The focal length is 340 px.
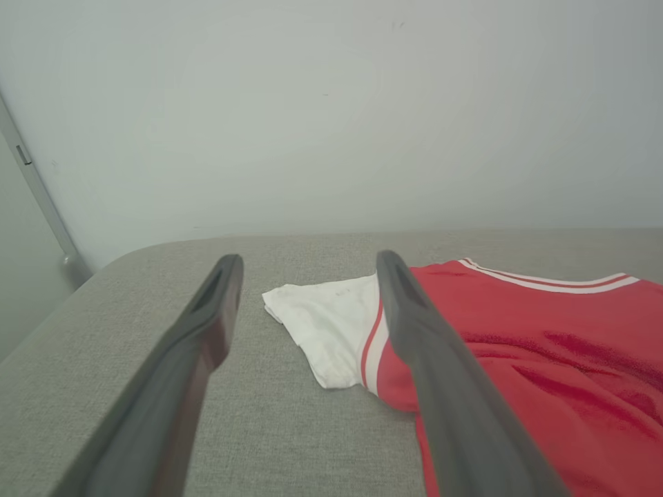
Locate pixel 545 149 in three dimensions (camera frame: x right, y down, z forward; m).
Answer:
(0.351, -0.163, 0.550)

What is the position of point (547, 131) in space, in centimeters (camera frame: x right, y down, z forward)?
(34.5, -18.8, 53.5)

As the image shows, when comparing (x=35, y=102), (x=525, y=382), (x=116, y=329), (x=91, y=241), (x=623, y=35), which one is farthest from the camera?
(x=91, y=241)

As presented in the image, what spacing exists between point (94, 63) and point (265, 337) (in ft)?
1.71

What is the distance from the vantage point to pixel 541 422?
0.614ft

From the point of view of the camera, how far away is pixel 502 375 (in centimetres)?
20.6

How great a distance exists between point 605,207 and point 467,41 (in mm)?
392

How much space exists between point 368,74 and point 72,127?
19.82 inches

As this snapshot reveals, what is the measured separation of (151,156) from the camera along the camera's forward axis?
0.58 meters

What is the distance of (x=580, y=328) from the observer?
23.5 cm

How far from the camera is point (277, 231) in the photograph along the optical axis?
25.57 inches

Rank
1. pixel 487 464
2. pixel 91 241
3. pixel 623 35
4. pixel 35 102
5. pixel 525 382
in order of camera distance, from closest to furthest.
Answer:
pixel 487 464 → pixel 525 382 → pixel 623 35 → pixel 35 102 → pixel 91 241

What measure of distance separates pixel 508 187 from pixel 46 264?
0.86m

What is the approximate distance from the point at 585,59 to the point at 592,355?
0.48 meters

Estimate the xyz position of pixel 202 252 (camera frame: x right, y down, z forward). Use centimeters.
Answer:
(-17.0, 0.5, 44.4)

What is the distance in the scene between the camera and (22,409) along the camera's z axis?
0.839ft

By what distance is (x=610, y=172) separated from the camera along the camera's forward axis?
0.57 meters

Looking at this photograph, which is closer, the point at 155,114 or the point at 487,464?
the point at 487,464

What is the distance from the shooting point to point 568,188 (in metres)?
0.58

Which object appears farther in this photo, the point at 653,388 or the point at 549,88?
the point at 549,88

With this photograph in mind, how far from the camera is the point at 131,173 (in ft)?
1.96

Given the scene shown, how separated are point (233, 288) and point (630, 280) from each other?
372mm

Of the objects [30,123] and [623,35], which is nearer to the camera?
[623,35]
